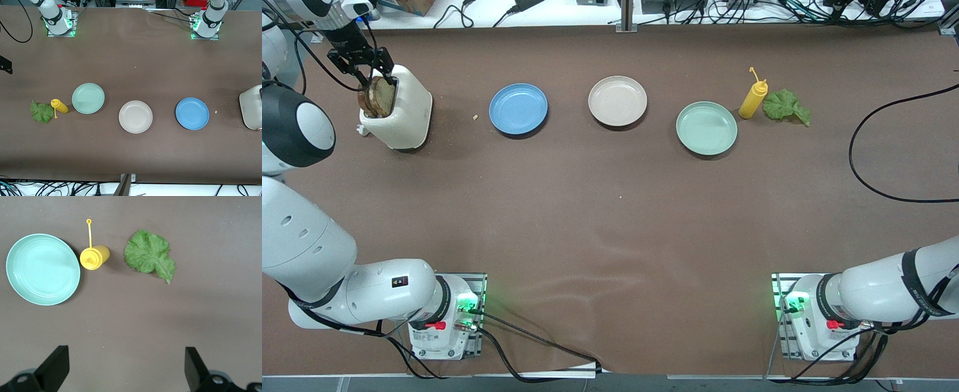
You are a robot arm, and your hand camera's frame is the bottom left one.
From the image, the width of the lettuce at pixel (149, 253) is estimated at 14.2 centimeters.
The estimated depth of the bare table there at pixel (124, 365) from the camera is 62.6 centimeters.
